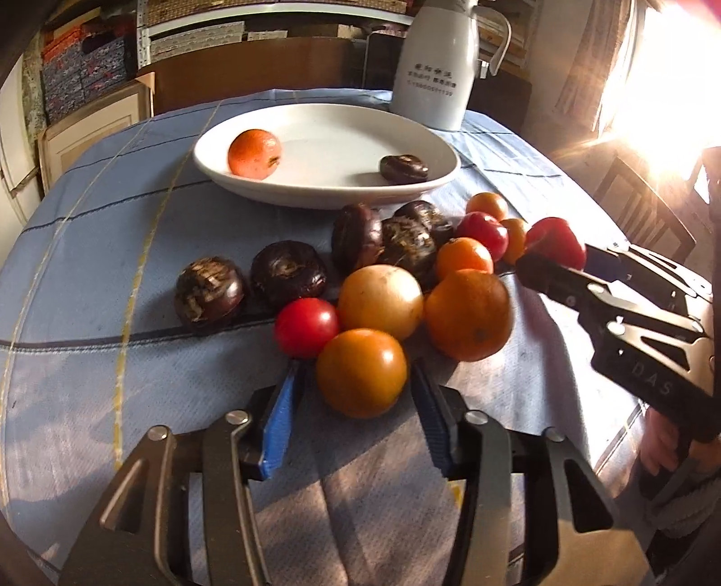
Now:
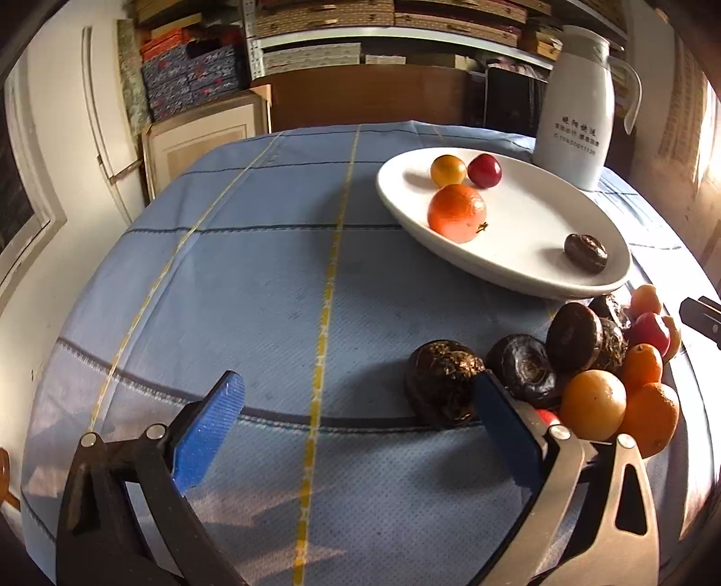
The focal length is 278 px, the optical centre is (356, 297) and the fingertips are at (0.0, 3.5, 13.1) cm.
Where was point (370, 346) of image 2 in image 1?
[170, 274]
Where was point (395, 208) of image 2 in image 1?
[200, 162]
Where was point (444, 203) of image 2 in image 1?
[236, 146]
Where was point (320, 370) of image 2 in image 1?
[133, 299]
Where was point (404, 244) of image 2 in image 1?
[218, 192]
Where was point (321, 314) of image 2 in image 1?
[140, 257]
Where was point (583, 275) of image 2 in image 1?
[390, 186]
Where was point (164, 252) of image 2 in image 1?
[45, 241]
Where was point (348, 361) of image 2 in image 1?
[153, 288]
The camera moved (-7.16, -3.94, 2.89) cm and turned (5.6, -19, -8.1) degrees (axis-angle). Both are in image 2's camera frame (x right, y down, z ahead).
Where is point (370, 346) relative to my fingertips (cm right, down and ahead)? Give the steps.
Match in image 1: (170, 274)
Lens distortion: too large to triangulate
Estimated depth ≈ 15.5 cm
Right of the camera = (x − centre x) × depth ÷ focal length = (370 − 356) × 15.5 ÷ 278 = 0.8 cm
Down from the camera = (y − centre y) × depth ÷ focal length = (346 − 297) × 15.5 ÷ 278 = 2.7 cm
Offset = (right, down, depth) − fingertips = (0.8, 2.7, 15.5) − (0.0, 3.5, 13.1) = (0.8, -0.8, 2.4) cm
Between the fingers? no
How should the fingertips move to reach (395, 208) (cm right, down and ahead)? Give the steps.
Match in image 1: (200, 162)
Lens distortion: too large to triangulate
Estimated depth ≈ 18.0 cm
Right of the camera ≈ 2.7 cm
Down from the camera ≈ -6.0 cm
Offset = (right, down, depth) − fingertips = (2.7, -6.0, 18.0) − (0.0, 3.5, 13.1) = (2.7, -9.5, 4.9) cm
Between the fingers? no
